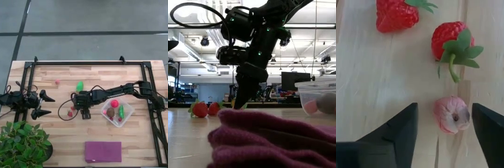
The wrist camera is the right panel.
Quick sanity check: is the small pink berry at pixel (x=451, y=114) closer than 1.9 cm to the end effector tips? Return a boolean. True
